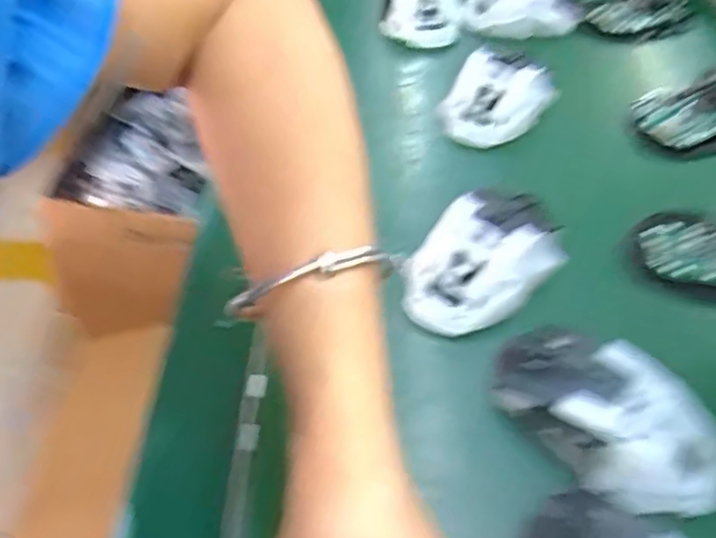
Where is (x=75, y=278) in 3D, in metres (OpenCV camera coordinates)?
(-0.382, 0.011, 0.949)

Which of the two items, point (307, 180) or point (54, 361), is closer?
point (307, 180)

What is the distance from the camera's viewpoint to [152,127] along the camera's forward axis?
0.981m

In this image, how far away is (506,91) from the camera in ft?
1.613

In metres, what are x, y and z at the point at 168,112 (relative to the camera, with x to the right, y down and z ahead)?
(-0.268, -0.222, 0.976)

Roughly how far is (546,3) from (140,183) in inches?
23.44

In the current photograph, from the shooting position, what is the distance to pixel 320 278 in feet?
0.781

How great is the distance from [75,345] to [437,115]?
2.748 feet

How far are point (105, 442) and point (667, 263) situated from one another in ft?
3.147

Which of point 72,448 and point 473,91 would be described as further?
point 72,448

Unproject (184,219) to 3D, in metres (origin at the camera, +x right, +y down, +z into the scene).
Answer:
(-0.234, -0.068, 0.933)

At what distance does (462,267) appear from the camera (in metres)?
0.382

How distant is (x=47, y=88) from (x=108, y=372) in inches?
39.25

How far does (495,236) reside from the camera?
389 mm

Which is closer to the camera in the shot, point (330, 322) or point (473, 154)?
point (330, 322)

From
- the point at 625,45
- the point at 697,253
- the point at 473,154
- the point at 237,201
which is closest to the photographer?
the point at 237,201

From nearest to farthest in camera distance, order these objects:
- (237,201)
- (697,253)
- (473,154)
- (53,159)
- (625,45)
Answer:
(237,201) → (697,253) → (473,154) → (625,45) → (53,159)

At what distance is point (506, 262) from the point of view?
38.1 centimetres

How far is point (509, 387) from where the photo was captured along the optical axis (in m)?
0.346

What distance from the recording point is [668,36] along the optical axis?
0.608m

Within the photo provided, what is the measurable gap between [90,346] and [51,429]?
0.138m

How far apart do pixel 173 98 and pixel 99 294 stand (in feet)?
0.946

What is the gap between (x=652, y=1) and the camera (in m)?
0.624
